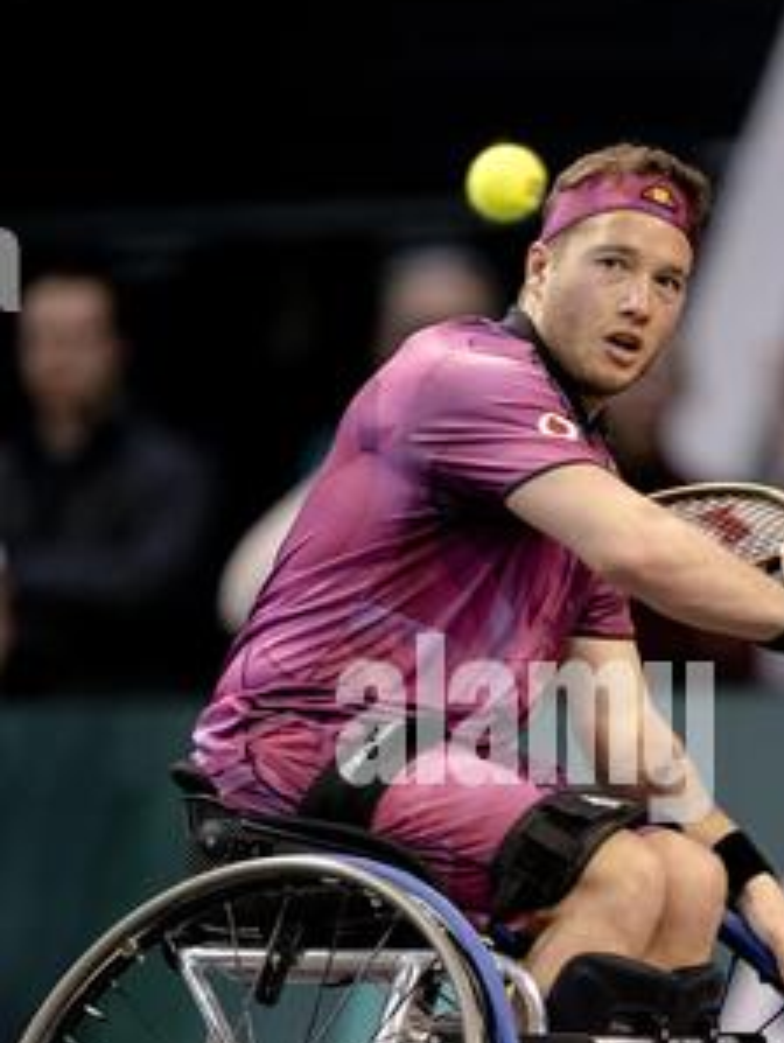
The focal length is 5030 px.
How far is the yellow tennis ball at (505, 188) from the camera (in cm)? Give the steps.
Opposite edges: (463, 183), (547, 183)
True span ≈ 12.1 cm
Span in the image = 547 − 463 = 84 px
Depth = focal length × true span ÷ span in the image = 5030 × 12.1 ÷ 84 = 724.6 cm
